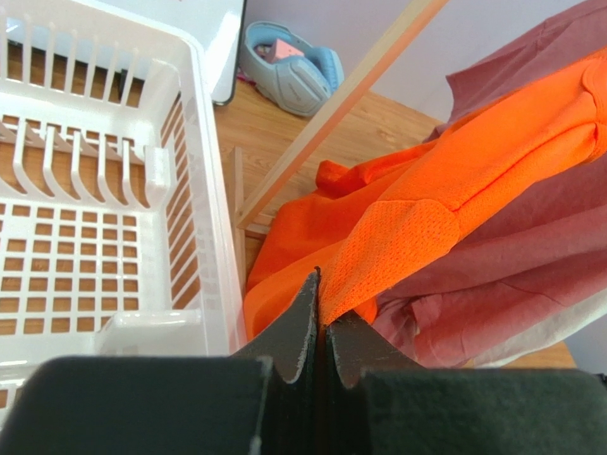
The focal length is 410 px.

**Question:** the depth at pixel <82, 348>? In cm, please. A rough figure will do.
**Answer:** about 38 centimetres

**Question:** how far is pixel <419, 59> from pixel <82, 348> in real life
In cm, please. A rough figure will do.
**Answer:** about 90 centimetres

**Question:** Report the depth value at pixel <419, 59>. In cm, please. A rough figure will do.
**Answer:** about 96 centimetres

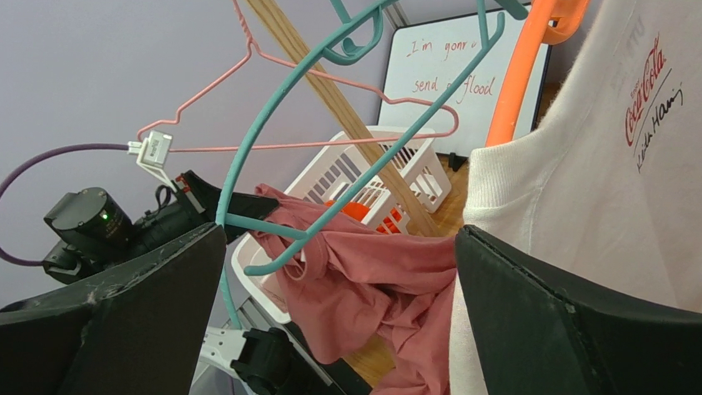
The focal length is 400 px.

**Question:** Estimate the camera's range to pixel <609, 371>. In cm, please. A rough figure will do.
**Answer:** about 7 centimetres

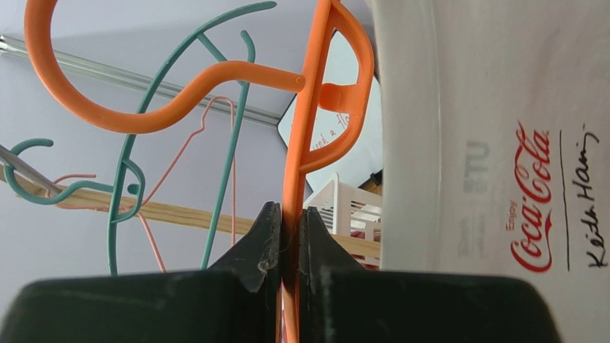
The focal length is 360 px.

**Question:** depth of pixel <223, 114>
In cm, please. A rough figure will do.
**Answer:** about 105 centimetres

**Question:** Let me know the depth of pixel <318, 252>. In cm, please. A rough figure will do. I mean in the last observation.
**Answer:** about 10 centimetres

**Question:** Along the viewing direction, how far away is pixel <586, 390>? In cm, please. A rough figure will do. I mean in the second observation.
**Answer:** about 7 centimetres

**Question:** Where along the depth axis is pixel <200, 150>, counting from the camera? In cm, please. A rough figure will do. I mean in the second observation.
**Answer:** about 81 centimetres

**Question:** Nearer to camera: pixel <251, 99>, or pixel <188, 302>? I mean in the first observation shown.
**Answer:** pixel <188, 302>

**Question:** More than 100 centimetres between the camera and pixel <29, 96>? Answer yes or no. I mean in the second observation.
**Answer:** no

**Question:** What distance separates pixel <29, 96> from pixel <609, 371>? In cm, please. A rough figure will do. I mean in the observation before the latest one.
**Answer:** about 84 centimetres

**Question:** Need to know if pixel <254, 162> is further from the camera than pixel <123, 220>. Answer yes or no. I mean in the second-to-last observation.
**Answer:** yes

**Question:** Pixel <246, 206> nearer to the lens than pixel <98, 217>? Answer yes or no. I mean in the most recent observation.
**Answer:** no

